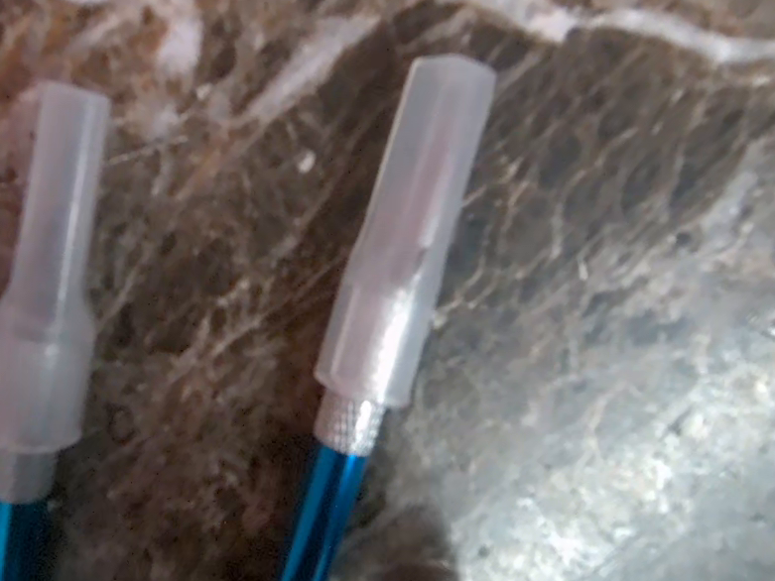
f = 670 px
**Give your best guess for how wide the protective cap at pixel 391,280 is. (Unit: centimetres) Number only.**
1.2

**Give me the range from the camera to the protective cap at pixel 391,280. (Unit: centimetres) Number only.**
8.6

